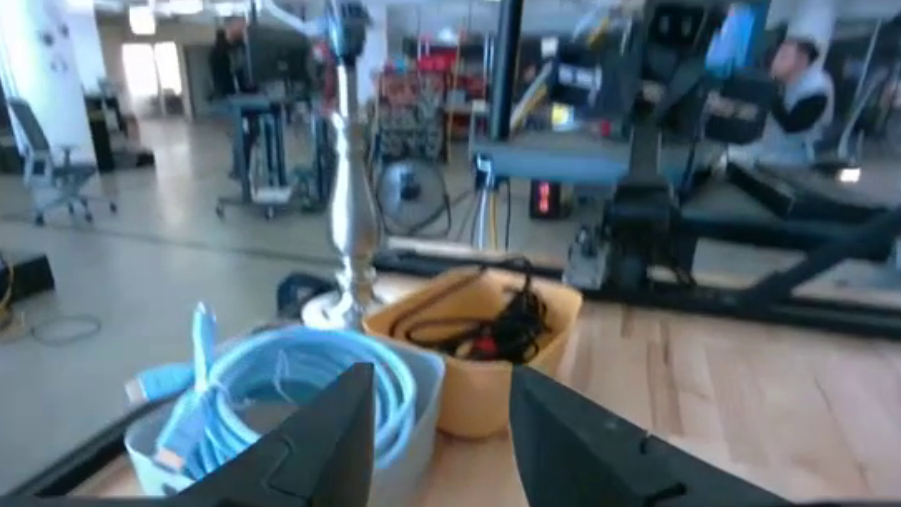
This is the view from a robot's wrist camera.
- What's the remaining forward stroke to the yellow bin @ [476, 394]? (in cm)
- 27.1 centimeters or so.
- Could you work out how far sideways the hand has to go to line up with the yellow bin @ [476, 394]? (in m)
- Roughly 0.053 meters to the right for the yellow bin @ [476, 394].
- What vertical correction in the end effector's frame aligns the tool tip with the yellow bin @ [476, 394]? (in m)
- The up/down move of the end effector in its own frame that lines it up with the yellow bin @ [476, 394] is 0.160 meters down.
